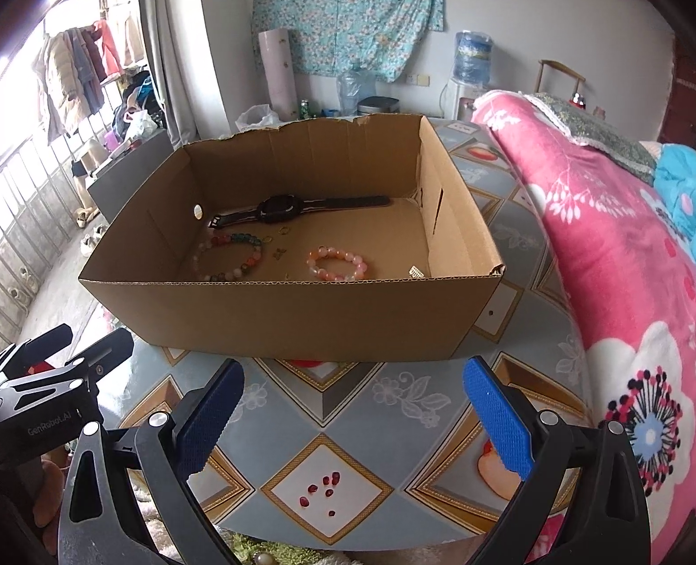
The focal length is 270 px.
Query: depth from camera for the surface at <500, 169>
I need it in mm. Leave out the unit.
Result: 369
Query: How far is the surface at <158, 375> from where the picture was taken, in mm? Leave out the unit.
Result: 209
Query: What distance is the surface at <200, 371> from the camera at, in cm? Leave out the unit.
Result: 21.1
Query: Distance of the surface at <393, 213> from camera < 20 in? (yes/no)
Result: Yes
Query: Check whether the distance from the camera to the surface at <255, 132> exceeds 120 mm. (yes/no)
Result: Yes
